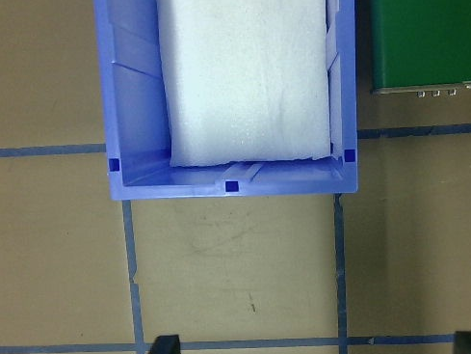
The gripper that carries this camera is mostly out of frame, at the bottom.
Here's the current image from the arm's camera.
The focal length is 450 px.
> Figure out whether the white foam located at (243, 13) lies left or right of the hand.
Left, that's it.
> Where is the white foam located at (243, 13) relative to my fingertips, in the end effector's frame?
Shift 5.0 cm to the left, 19.3 cm up and 30.5 cm forward.
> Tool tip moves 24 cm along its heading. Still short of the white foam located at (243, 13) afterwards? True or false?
true
